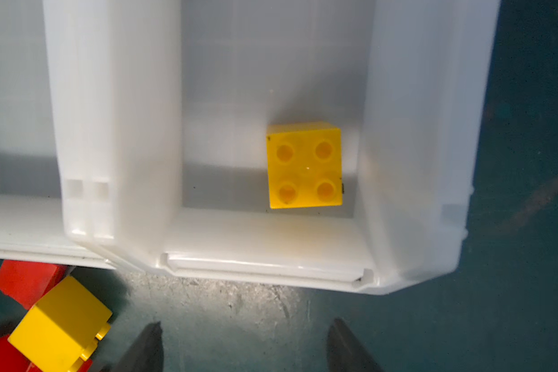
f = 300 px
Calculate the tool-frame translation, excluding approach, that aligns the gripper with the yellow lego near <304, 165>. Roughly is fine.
right 3cm; up 3cm
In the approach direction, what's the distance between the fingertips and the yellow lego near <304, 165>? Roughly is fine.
6cm
